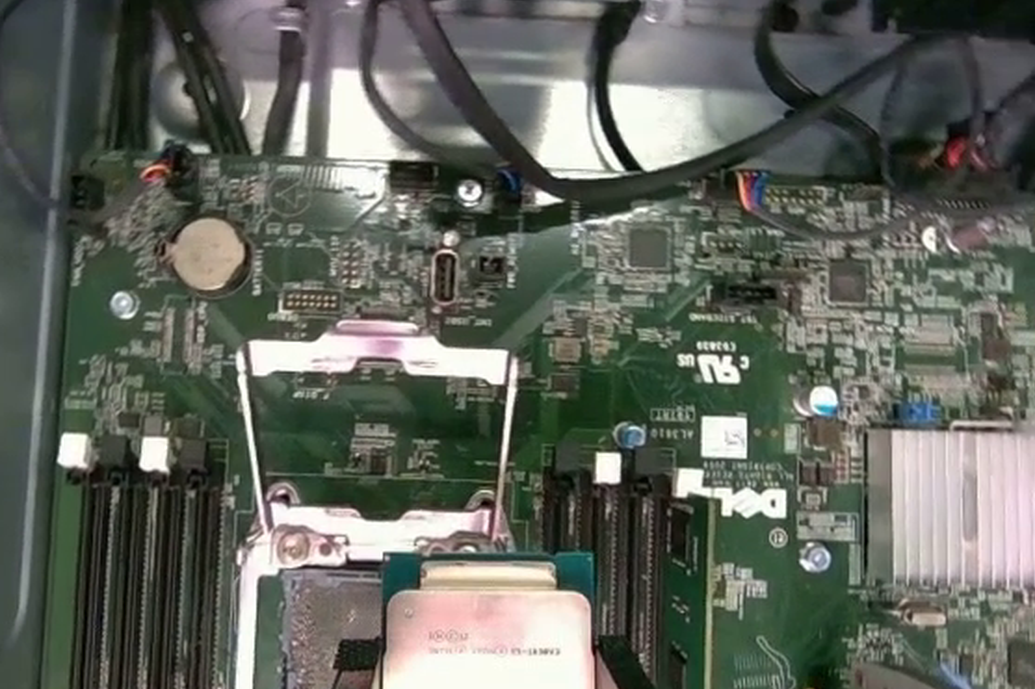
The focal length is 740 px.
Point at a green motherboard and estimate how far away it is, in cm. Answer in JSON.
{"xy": [716, 370], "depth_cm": 20.7}
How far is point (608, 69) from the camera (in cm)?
21.9
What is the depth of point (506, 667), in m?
0.144
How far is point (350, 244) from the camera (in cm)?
20.7
